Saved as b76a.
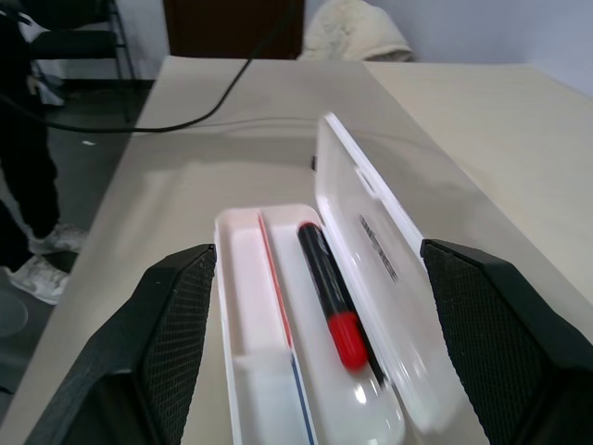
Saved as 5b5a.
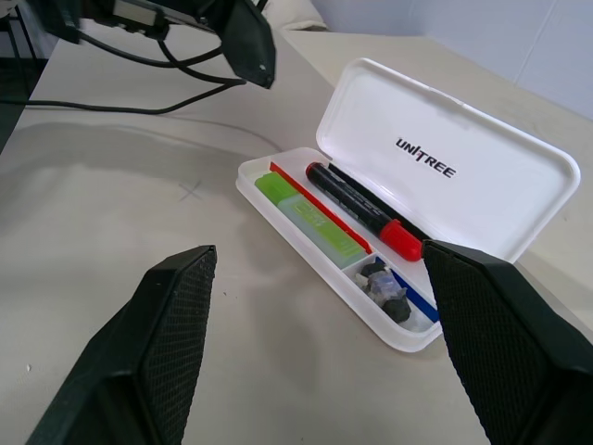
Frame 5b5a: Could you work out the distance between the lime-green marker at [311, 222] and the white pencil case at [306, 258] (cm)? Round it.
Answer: 3
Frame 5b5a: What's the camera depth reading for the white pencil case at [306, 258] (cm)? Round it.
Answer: 26
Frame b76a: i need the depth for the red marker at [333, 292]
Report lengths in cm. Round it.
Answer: 25
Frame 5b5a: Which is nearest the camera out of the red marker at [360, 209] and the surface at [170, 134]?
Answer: red marker at [360, 209]
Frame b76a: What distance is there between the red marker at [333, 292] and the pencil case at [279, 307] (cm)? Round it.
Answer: 4
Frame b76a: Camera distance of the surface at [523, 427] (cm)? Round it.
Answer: 6
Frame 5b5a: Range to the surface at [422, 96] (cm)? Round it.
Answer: 26
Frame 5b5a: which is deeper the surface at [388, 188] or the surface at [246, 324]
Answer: surface at [388, 188]
